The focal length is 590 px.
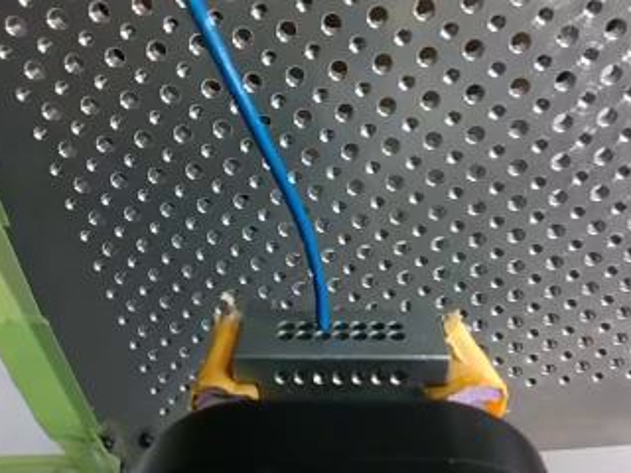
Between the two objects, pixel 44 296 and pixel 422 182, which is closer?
pixel 422 182

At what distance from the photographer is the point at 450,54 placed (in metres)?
0.267

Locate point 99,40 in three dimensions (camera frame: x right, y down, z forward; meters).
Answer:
(-0.097, -0.088, 0.274)

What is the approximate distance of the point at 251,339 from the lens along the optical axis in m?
0.117

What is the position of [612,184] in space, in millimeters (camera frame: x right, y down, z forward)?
(148, -26, 295)

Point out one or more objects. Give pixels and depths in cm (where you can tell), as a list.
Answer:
- dark connector block (342, 347): 11.3 cm
- blue cable (271, 156)

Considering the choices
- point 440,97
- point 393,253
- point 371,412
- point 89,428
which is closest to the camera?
point 371,412

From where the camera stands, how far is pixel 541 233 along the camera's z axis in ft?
1.024

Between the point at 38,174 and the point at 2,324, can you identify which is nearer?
the point at 38,174

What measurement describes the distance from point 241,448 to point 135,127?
246 mm

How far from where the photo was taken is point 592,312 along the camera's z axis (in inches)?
13.38

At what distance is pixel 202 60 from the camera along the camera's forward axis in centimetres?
27.5

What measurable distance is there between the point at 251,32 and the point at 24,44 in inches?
4.11

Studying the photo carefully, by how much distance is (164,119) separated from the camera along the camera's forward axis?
292 millimetres

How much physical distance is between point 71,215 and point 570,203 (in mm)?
263

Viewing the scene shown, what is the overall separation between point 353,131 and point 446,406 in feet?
0.723

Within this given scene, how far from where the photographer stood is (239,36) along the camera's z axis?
0.271m

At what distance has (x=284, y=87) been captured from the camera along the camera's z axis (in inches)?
11.00
